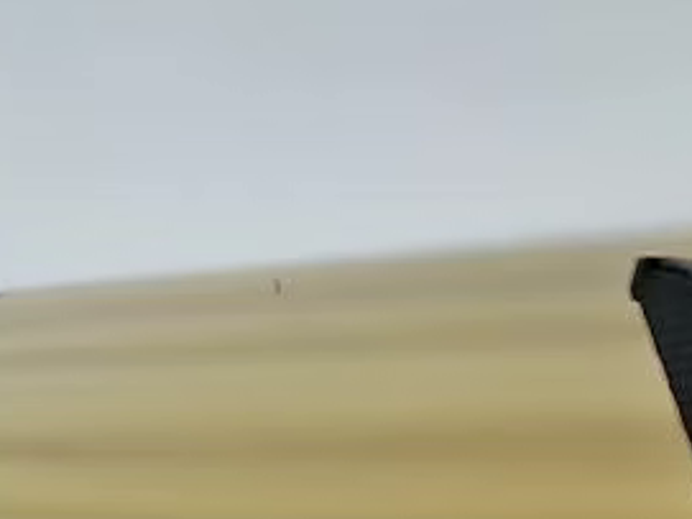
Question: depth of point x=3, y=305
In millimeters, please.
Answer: 646 mm

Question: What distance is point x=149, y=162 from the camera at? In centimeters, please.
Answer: 61.2 cm

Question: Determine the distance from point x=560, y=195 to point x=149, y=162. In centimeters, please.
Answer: 30.7 cm

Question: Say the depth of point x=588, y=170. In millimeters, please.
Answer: 573 mm

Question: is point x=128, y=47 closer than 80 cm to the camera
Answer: yep

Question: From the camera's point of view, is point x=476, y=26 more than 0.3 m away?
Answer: yep

